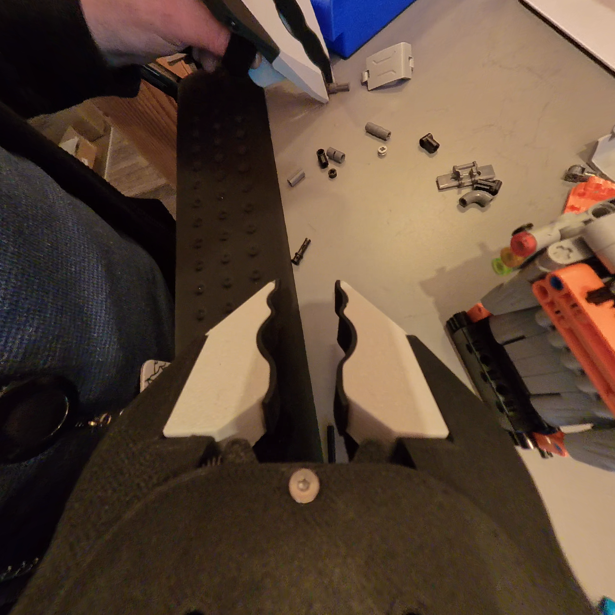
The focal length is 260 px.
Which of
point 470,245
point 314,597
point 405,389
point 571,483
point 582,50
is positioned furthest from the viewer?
point 582,50

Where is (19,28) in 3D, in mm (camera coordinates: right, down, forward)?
(-215, -208, 192)

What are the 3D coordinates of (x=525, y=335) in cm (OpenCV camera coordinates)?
(9.7, 1.2, 11.5)

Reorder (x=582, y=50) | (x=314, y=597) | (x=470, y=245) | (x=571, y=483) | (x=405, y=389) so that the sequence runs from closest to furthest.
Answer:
1. (x=314, y=597)
2. (x=405, y=389)
3. (x=571, y=483)
4. (x=470, y=245)
5. (x=582, y=50)

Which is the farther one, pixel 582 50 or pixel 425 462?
pixel 582 50

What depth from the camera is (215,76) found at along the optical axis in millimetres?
287

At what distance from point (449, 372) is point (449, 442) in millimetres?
24

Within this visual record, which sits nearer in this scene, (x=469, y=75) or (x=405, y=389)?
(x=405, y=389)

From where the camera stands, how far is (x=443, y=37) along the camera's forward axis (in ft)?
0.805

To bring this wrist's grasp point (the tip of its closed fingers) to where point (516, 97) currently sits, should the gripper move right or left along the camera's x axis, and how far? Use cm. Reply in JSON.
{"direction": "right", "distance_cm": 16.8}

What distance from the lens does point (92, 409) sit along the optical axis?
14.1 cm

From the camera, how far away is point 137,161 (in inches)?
74.54

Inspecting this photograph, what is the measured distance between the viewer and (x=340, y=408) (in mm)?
75

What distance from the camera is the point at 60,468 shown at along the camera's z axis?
4.86 inches

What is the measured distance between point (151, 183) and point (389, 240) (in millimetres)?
2094

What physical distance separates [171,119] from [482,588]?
2.611 feet

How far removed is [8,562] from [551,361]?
233mm

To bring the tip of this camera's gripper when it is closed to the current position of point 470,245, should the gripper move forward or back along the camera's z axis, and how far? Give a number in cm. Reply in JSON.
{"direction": "forward", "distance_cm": 3.1}

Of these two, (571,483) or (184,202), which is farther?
(184,202)

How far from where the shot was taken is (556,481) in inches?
5.35

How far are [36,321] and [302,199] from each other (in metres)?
0.196

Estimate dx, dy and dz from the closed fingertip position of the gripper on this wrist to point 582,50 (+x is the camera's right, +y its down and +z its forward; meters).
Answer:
(0.218, -0.190, 0.052)

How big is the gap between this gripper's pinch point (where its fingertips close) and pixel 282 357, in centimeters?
5.7

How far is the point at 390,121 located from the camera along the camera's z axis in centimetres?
23.3

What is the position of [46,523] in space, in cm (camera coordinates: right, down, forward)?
(-12.0, 9.9, 11.9)

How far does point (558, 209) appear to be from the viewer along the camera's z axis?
6.90 inches

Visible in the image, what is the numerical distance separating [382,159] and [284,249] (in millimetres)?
117
